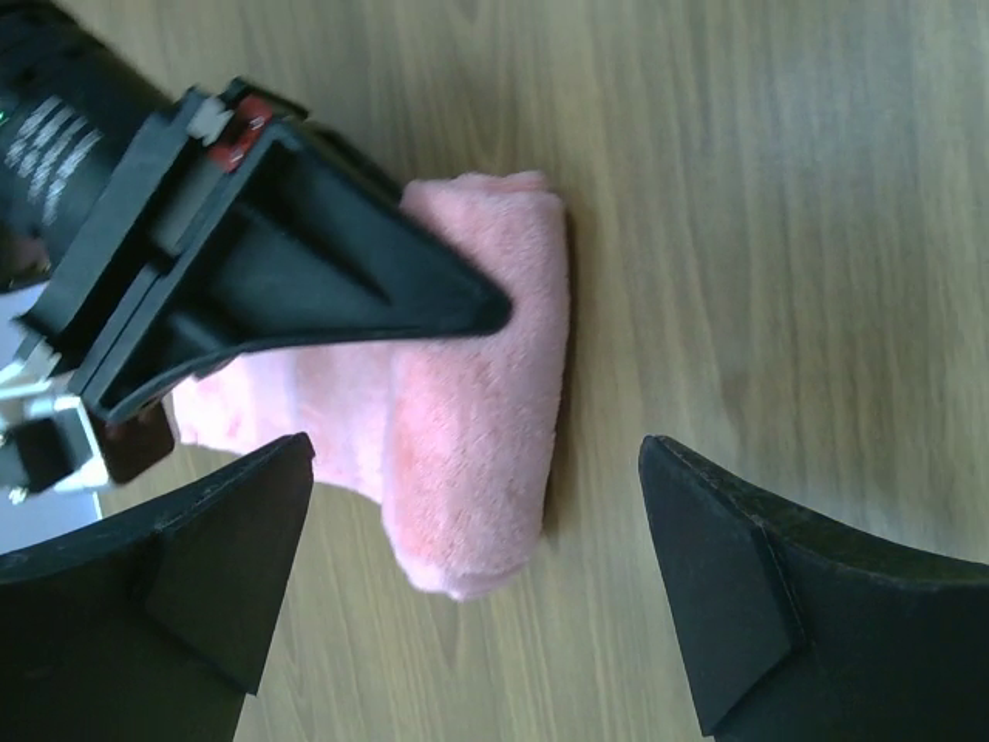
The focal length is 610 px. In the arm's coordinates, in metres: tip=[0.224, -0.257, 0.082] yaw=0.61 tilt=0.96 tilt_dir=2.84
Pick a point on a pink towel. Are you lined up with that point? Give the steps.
Pink towel: pixel (438, 428)
Spot straight below the gripper: (610, 401)
Offset right in the picture: about -0.033 m
Offset up in the picture: about -0.005 m
Picture right, in the arm's axes = (cos(yaw), sin(yaw)) = (cos(0.61), sin(0.61)) = (0.820, 0.573)
Picture up, in the arm's axes = (-sin(yaw), cos(yaw)) = (-0.573, 0.820)
Move = offset right * picture right + offset up * picture up = -0.033 * (0.820, 0.573) + (-0.005) * (-0.573, 0.820) = (-0.024, -0.023) m
Goal = tip + move = (0.224, -0.257) + (-0.024, -0.023) = (0.200, -0.280) m
Length of the move = sqrt((-0.024)^2 + (-0.023)^2) = 0.033 m
Lined up (within 0.02 m)? 0.033 >= 0.02, so no
